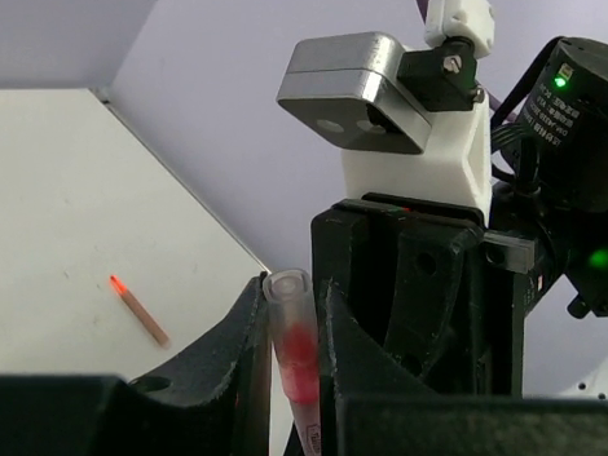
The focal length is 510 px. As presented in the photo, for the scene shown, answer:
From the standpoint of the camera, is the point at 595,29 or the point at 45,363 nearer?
the point at 45,363

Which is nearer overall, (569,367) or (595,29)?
(595,29)

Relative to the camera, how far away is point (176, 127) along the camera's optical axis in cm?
87.1

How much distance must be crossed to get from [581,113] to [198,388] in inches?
6.88

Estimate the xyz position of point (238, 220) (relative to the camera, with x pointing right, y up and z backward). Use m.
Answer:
(-0.110, 0.013, -0.870)

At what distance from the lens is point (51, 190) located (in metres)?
0.63

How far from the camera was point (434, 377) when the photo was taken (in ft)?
0.57

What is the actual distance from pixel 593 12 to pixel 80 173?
0.69 meters

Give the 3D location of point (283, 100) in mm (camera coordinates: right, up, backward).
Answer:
(-6, 42, -167)

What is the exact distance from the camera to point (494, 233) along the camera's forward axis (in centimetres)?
16.5

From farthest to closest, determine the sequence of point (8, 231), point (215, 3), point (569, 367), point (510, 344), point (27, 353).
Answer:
1. point (215, 3)
2. point (569, 367)
3. point (8, 231)
4. point (27, 353)
5. point (510, 344)

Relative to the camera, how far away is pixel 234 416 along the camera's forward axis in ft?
0.23

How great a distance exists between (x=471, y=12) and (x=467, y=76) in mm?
19

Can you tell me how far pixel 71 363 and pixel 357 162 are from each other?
1.363ft

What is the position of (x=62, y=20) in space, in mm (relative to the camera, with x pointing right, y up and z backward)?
(-335, 289, -712)

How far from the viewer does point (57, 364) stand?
0.48m

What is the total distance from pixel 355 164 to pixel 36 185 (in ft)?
1.81

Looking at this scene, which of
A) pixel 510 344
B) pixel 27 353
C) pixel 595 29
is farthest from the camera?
pixel 595 29

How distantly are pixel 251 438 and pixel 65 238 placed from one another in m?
0.57

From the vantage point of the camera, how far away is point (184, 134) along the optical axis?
870 mm

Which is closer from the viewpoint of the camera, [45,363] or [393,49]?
[393,49]

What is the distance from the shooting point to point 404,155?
17.8 centimetres

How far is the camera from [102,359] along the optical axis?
516 mm
